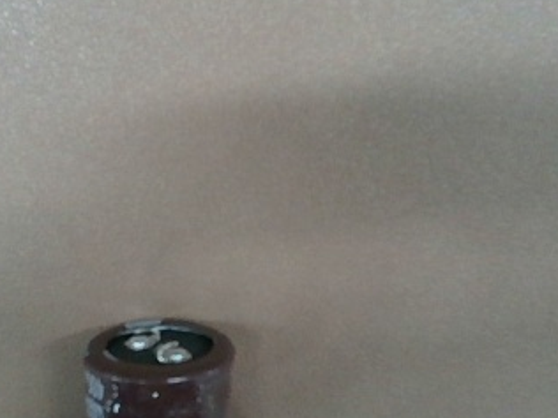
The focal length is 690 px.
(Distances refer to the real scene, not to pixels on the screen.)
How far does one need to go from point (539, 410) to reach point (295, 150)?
80 millimetres

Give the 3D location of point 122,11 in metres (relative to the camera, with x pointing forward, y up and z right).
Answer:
(0.133, 0.039, -0.031)

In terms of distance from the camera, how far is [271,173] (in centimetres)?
14.2

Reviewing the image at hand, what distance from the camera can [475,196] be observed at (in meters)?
0.146

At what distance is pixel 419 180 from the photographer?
14.4cm

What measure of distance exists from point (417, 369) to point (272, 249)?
0.138 feet

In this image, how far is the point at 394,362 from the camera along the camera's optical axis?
0.497ft

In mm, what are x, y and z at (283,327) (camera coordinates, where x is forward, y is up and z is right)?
(148, -26, 1)

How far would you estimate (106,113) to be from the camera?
0.137 meters

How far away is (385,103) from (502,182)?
0.097 feet

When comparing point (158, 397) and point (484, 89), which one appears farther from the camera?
point (484, 89)

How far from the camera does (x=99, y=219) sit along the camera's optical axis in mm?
141

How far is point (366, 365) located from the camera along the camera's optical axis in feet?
0.496

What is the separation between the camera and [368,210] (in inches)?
5.69

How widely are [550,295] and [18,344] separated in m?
0.115

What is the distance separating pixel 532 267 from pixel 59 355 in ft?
0.339

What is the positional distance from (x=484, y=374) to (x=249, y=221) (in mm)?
62

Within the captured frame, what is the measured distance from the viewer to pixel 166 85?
0.448 feet

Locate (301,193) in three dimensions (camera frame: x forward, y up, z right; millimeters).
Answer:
(143, 3, 4)
